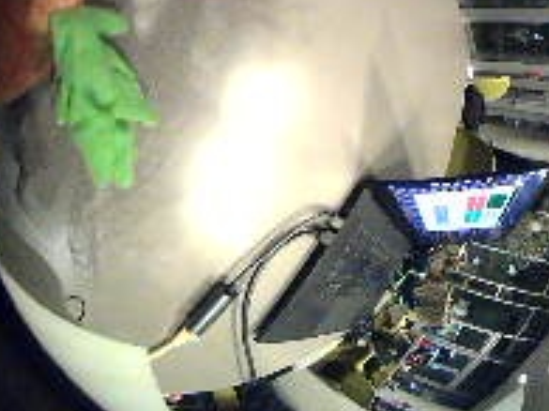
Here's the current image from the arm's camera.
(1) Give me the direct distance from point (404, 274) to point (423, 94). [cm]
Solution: Roughly 48.4 cm.
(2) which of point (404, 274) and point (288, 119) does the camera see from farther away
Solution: Point (404, 274) is further away.
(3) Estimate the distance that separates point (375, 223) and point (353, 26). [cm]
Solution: ~27.7 cm
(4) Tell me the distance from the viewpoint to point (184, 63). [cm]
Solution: Looks like 11.1 cm.
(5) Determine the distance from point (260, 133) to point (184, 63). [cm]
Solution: Around 7.5 cm, point to point.
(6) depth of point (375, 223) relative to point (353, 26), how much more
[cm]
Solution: Point (375, 223) sits 16.1 cm further back.
